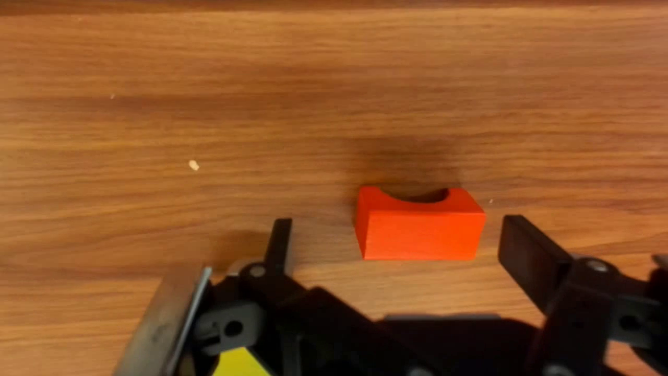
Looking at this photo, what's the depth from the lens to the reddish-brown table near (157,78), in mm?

about 175 mm

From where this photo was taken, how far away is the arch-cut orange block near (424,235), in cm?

about 18.5 cm

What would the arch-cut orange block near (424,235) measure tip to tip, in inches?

about 2.5 in

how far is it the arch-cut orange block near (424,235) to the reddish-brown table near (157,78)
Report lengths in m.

about 0.144 m

